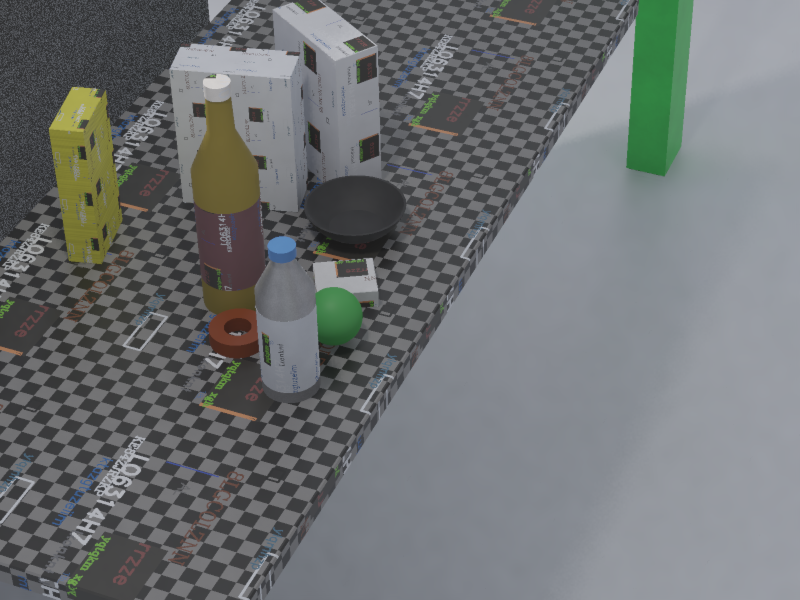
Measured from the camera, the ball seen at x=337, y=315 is 2.25 m away.
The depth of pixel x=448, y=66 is 2.76 m.
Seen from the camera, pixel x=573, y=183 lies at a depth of 3.70 m.
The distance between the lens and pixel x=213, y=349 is 2.29 m.
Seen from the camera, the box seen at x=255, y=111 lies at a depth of 2.41 m.
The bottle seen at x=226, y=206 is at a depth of 2.24 m.
